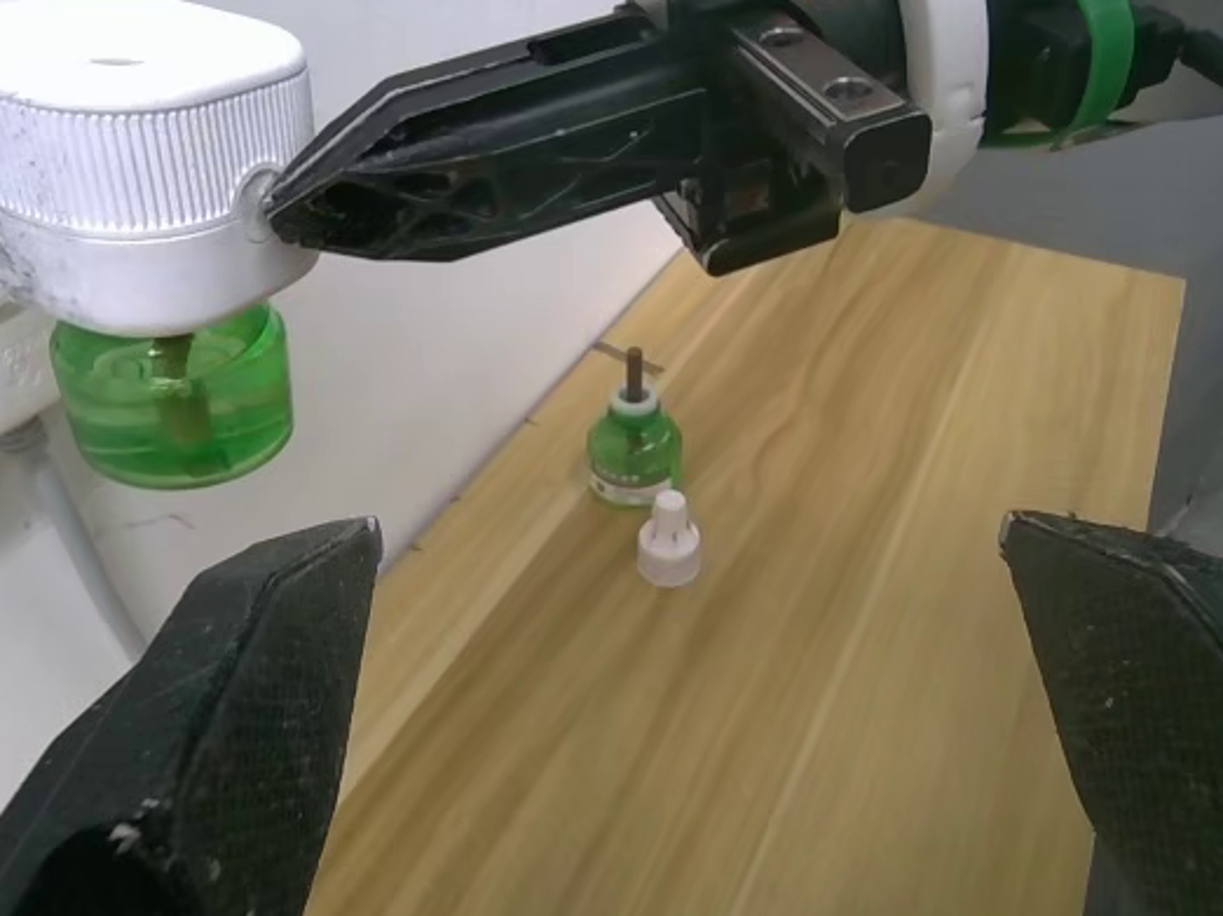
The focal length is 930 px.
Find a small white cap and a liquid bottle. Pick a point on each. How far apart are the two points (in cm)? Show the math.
Small white cap: at (668, 542), depth ≈ 38.6 cm
Liquid bottle: at (636, 443), depth ≈ 41.6 cm
Difference across the image ≈ 4.3 cm
Depth difference = 41.6 - 38.6 = 3.0 cm
Distance = √(difference across the image² + depth difference²) = √(4.3² + 3.0²) = 5.2 cm
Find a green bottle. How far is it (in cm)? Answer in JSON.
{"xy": [176, 390], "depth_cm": 16.8}
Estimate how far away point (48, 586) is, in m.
0.249
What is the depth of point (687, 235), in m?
0.175
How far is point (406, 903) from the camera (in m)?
0.293
